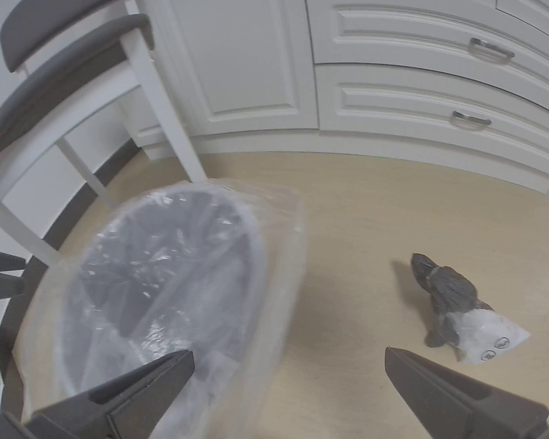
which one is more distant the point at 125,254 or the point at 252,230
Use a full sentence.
Between the point at 252,230 and the point at 125,254, the one that lies farther from the camera is the point at 125,254.

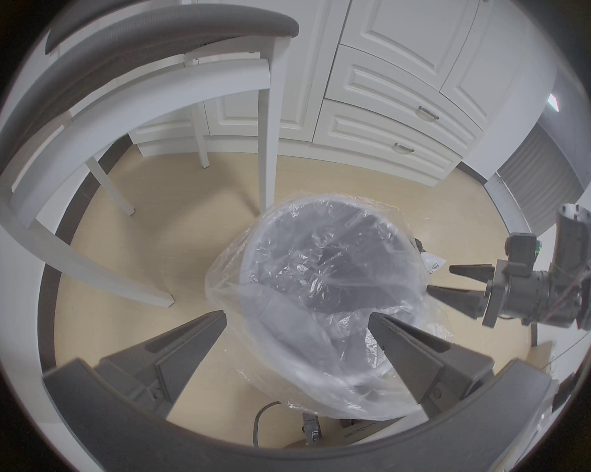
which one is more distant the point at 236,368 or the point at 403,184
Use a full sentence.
Between the point at 403,184 and the point at 236,368, the one that lies farther from the camera is the point at 403,184.

